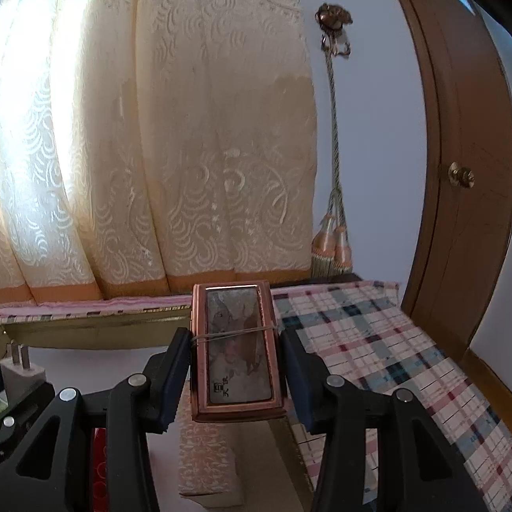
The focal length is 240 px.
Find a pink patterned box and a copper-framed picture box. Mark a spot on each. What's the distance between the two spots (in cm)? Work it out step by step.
Pink patterned box: pixel (208, 453), depth ≈ 9.6 cm
Copper-framed picture box: pixel (238, 351), depth ≈ 10.6 cm
Gap across the image ≈ 5.7 cm
Depth gap = 10.6 - 9.6 = 1.0 cm
Total distance = sqrt(gap across the image^2 + depth gap^2) = sqrt(5.7^2 + 1.0^2) = 5.8 cm
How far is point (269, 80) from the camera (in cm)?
21.1
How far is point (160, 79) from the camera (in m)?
0.193
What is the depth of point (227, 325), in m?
0.116
